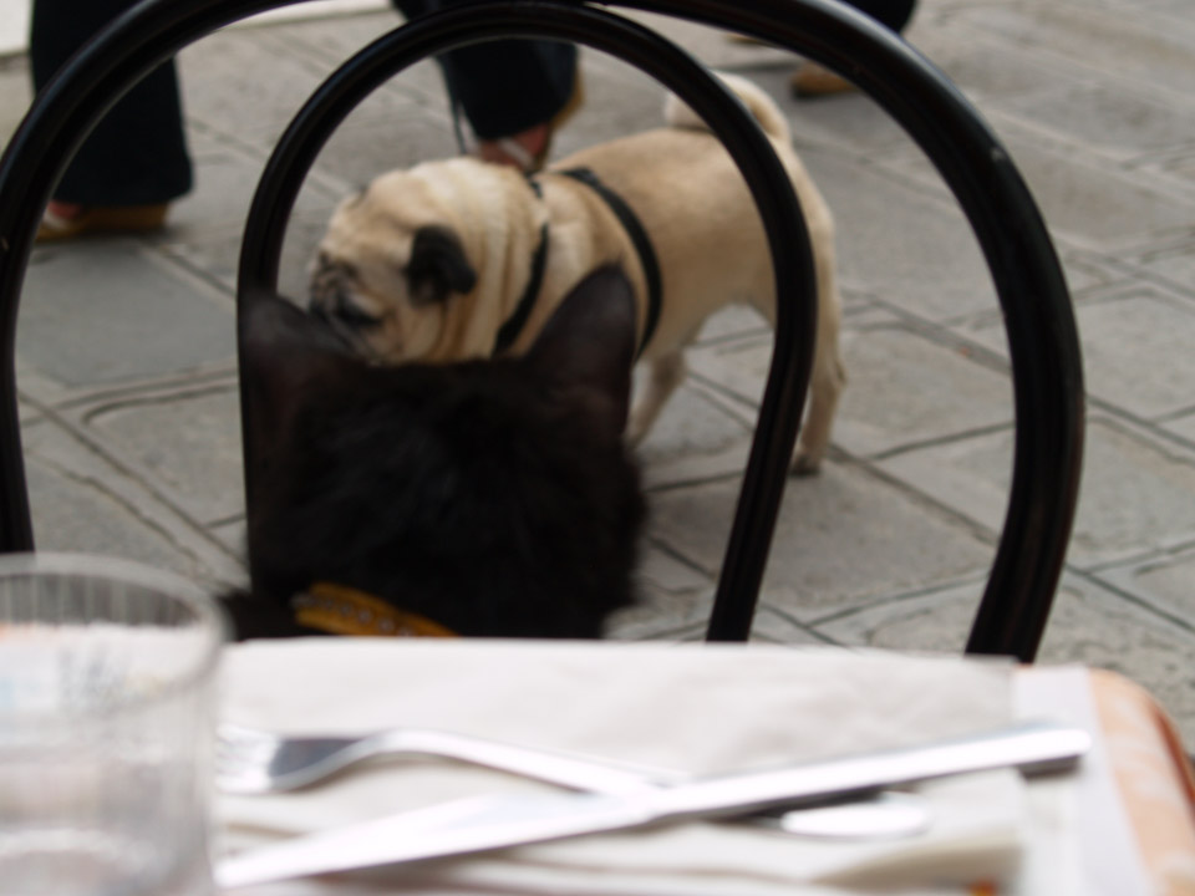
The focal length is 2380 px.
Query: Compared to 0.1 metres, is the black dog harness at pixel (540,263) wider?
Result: yes
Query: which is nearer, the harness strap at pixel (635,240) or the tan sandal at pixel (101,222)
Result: the harness strap
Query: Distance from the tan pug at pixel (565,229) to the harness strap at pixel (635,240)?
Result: approx. 0.07 metres
